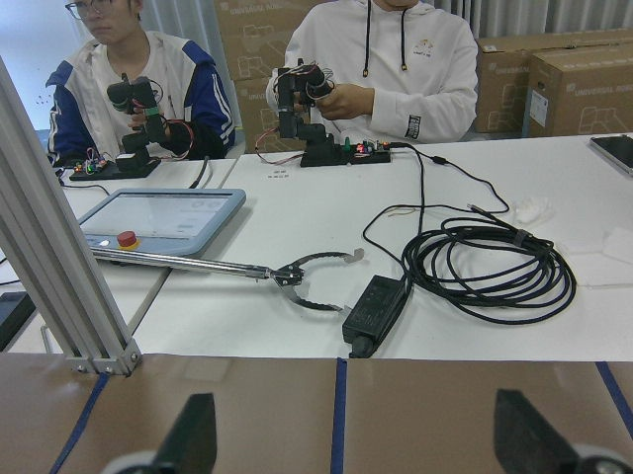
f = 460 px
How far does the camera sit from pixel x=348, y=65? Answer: approximately 1251 mm
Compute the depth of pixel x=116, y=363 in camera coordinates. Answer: approximately 453 mm
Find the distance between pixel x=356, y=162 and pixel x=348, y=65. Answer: approximately 399 mm
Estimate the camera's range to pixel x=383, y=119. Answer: approximately 1142 mm
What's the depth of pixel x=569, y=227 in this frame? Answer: approximately 717 mm
